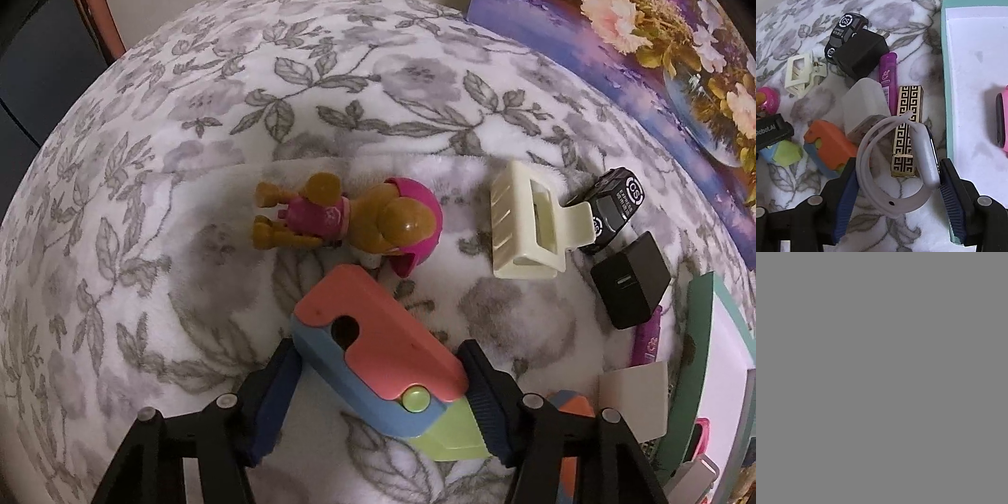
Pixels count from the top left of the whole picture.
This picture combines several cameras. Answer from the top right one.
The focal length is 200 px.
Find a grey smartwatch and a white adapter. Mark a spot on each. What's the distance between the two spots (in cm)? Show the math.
Grey smartwatch: at (926, 156), depth ≈ 11.4 cm
White adapter: at (865, 104), depth ≈ 16.1 cm
Offset across the image ≈ 5.3 cm
Depth offset = 16.1 − 11.4 = 4.7 cm
Distance = √(offset across the image² + depth offset²) = √(5.3² + 4.7²) = 7.1 cm
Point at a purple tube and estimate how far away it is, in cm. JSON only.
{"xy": [889, 79], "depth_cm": 19.7}
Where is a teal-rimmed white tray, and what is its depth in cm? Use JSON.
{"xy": [949, 82], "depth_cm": 16.2}
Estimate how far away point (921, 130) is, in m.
0.121
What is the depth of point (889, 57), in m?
0.208
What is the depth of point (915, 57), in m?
0.213
